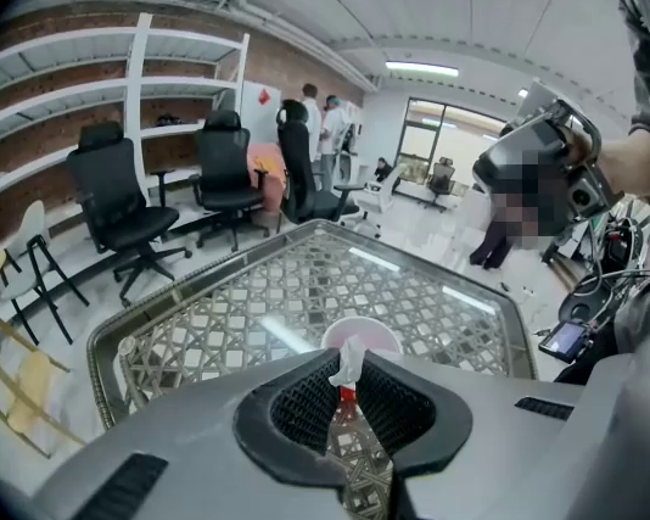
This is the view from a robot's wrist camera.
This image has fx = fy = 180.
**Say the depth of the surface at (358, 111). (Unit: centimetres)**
353.7

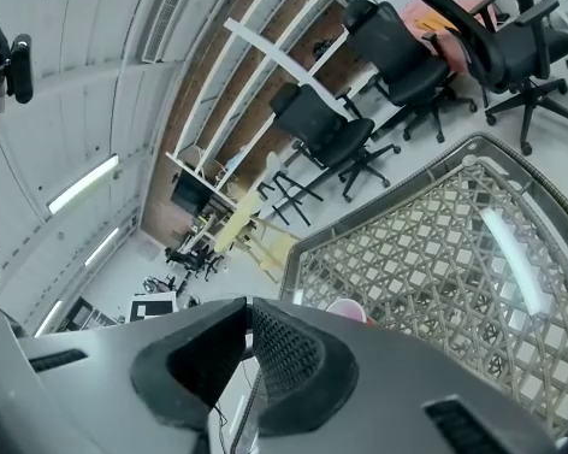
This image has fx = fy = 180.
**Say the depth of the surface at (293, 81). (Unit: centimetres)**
192.5

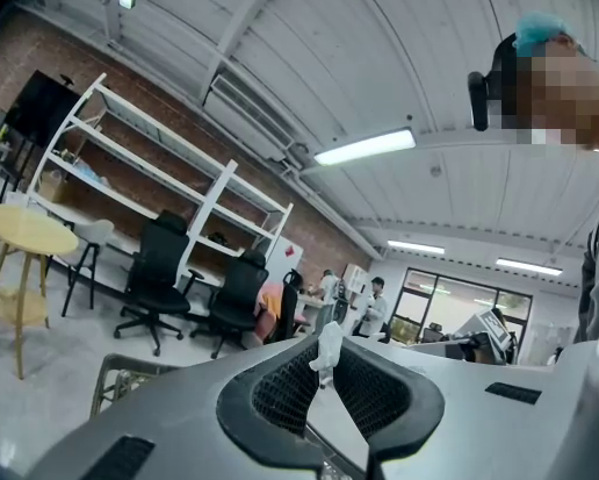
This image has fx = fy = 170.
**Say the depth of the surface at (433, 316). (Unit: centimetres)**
353.4

